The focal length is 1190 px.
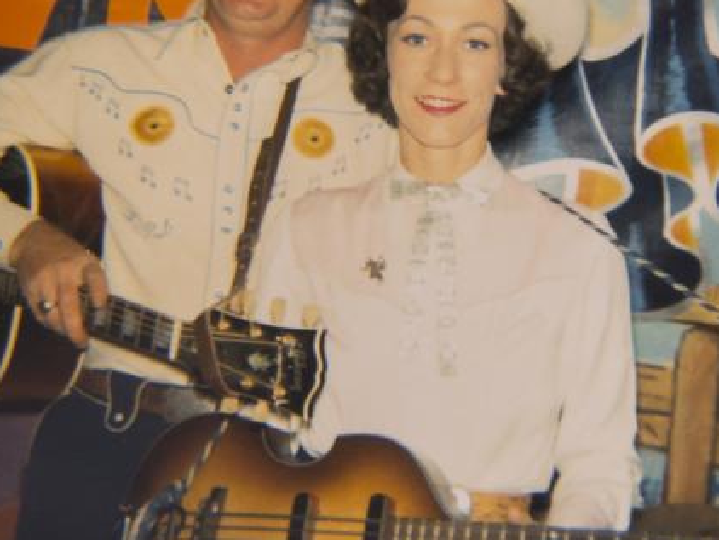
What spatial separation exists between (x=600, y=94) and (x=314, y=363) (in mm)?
590

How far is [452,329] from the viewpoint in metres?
1.70

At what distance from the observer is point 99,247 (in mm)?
1825

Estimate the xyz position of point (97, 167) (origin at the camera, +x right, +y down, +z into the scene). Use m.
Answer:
(-0.40, -0.16, 1.84)

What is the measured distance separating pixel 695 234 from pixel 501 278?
0.31 meters

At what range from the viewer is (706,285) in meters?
1.75

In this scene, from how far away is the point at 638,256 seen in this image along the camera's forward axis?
1743 millimetres

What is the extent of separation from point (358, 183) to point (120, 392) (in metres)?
0.47

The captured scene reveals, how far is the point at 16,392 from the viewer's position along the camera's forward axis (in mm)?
1863

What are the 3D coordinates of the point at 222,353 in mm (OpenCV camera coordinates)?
(-196, 119, 1728)

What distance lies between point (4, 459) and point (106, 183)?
453 millimetres

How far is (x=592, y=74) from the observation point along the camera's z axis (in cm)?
178

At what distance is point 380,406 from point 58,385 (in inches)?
19.8

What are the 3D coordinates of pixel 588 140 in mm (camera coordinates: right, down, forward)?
(348, -196, 1787)

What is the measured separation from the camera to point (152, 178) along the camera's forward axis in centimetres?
182

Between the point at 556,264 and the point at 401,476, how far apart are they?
0.37m

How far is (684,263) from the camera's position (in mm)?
1749

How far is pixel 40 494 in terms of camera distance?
1.84 metres
